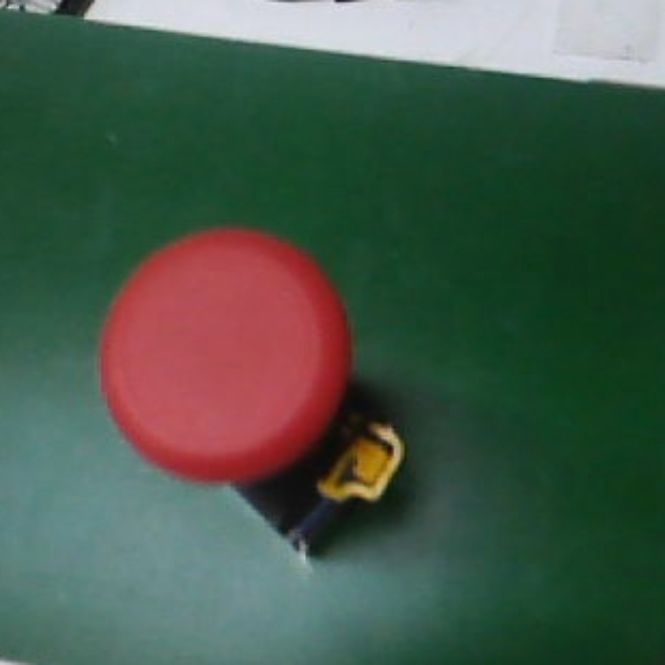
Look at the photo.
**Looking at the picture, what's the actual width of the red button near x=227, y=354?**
The breadth of the red button near x=227, y=354 is about 0.04 meters.

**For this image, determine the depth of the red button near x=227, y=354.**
From where the picture was taken, the red button near x=227, y=354 is about 0.16 meters away.

